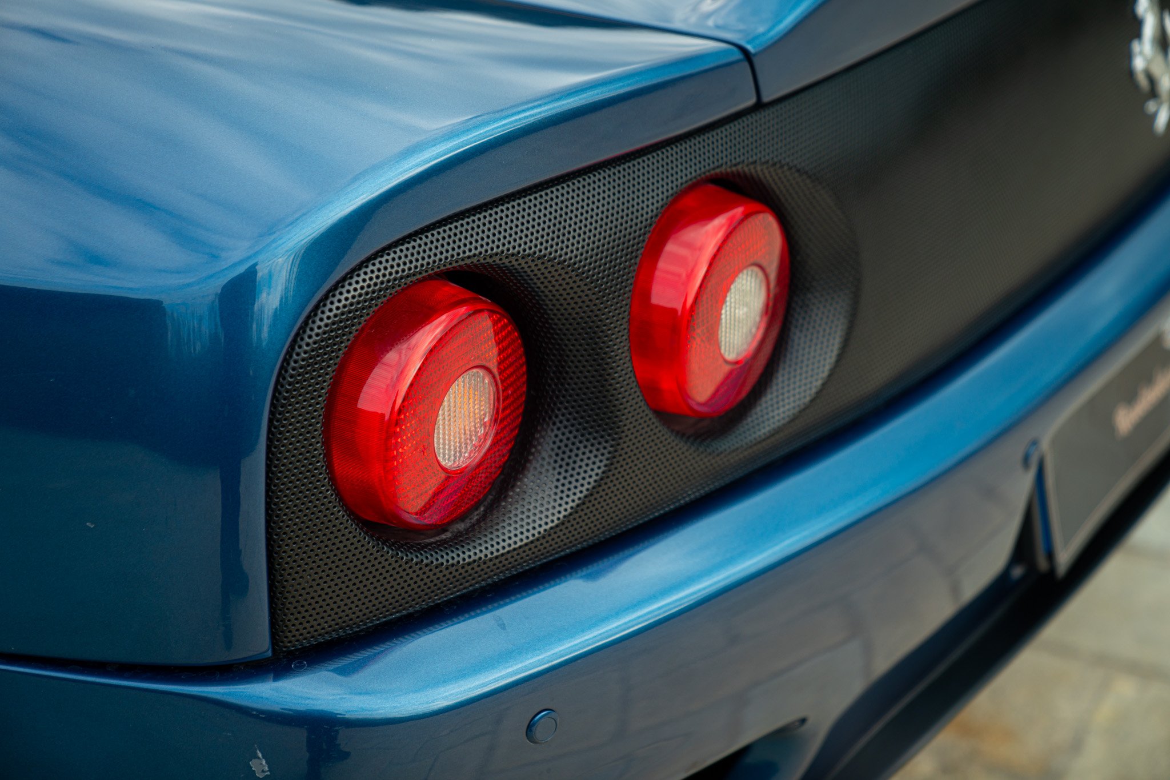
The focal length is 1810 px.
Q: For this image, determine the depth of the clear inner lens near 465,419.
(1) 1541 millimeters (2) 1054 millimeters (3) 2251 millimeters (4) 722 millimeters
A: 2
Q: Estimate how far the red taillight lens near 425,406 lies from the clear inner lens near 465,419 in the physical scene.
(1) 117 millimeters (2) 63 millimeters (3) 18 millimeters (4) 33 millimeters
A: 4
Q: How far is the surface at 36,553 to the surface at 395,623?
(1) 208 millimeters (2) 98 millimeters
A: 1
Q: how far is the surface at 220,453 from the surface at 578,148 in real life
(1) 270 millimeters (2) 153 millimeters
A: 1
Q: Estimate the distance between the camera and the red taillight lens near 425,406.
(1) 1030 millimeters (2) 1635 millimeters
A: 1
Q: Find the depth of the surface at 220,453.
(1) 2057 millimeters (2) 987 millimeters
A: 2
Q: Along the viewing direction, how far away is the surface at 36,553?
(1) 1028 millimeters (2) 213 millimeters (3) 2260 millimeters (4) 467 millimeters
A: 1
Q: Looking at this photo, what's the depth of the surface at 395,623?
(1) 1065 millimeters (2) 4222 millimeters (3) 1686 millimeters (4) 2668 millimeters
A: 1
